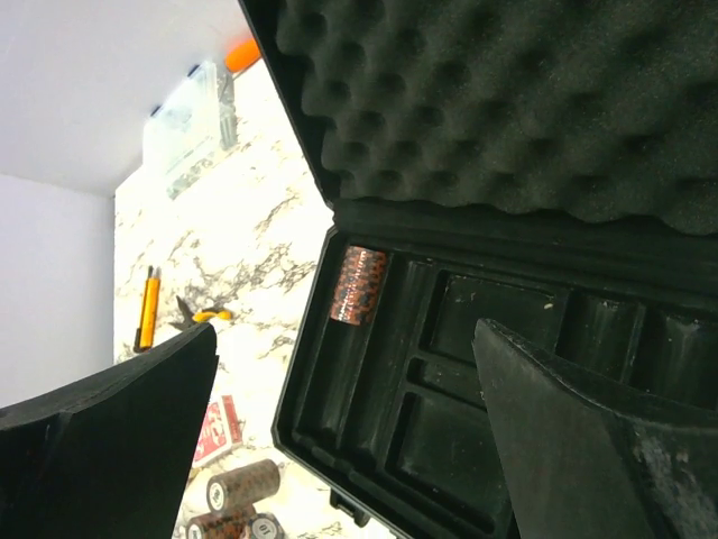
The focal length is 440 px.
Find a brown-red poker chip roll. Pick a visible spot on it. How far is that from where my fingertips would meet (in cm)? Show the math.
Where the fingertips would meet: pixel (345, 330), depth ~ 14.9 cm
Brown-red poker chip roll: pixel (357, 289), depth ~ 38.3 cm
Forward = object depth - fingertip depth = 38.3 - 14.9 = 23.4 cm
Right of the fingertips ~ 0.1 cm
Down from the fingertips ~ -0.5 cm
Total distance = sqrt(forward**2 + right**2 + down**2) = sqrt(23.4**2 + 0.1**2 + (-0.5)**2) = 23.4 cm
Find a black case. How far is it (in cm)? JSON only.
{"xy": [383, 410], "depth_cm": 38.1}
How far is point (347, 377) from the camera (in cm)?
40.7
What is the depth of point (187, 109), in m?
0.661
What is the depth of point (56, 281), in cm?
81.4
